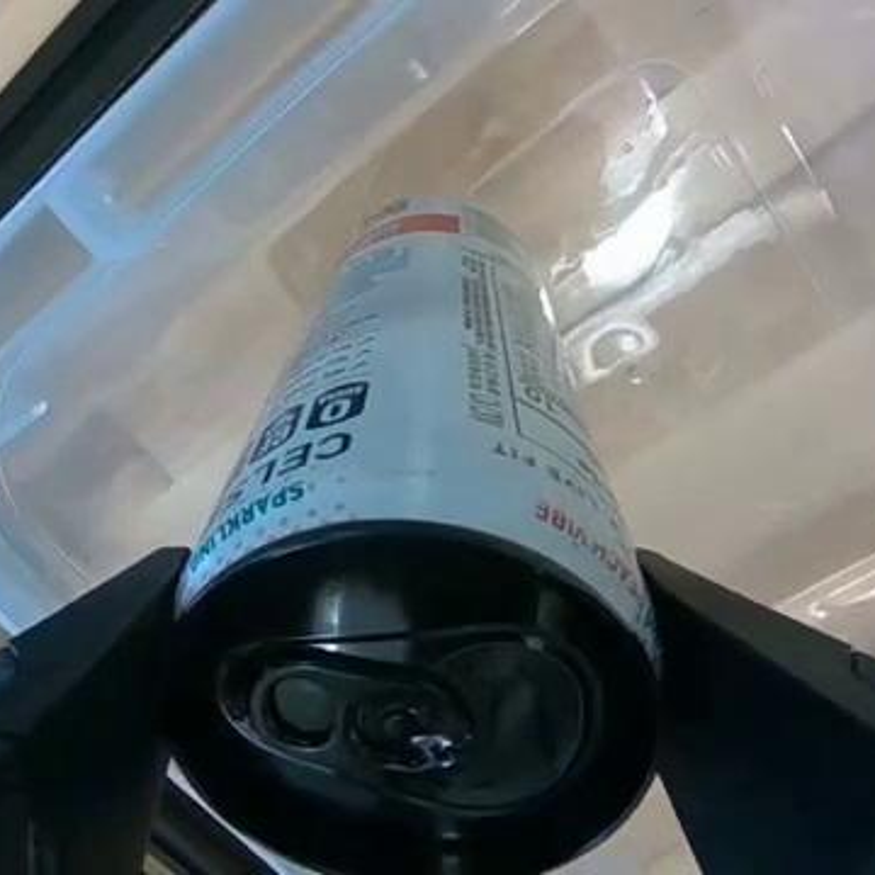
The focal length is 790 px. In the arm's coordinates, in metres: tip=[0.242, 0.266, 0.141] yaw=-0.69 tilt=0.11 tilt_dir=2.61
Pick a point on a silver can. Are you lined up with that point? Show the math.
Silver can: at (436, 438)
Going straight down, the gripper lands at: (405, 582)
Offset right in the image ≈ 0.003 m
Offset up in the image ≈ 0.026 m
Image right, in the arm's axes = (cos(yaw), sin(yaw)) = (cos(-0.69), sin(-0.69)) = (0.771, -0.637)
Image up, in the arm's axes = (-sin(yaw), cos(yaw)) = (0.637, 0.771)
Move = offset right * image right + offset up * image up = 0.003 * (0.771, -0.637) + 0.026 * (0.637, 0.771) = (0.019, 0.018) m
Target = tip + move = (0.242, 0.266) + (0.019, 0.018) = (0.261, 0.284) m
Distance to move = sqrt(0.019^2 + 0.018^2) = 0.026 m
Lined up (within 0.02 m)? 0.026 >= 0.02, so no
